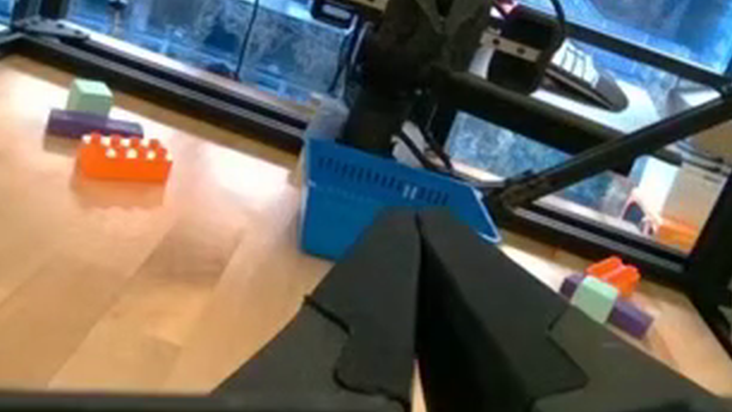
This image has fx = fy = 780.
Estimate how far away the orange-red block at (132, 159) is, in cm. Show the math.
True size ≈ 6.7 cm
Endpoints: (80, 155), (170, 163)
Size in pixels = √((170 - 80)² + (163 - 155)²) = 90 px
Distance from the camera = focal length · true size / size in pixels = 780 · 6.7 / 90 = 58.1 cm
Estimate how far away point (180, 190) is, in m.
0.602
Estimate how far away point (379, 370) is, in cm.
6.2
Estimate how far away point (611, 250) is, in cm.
76.7
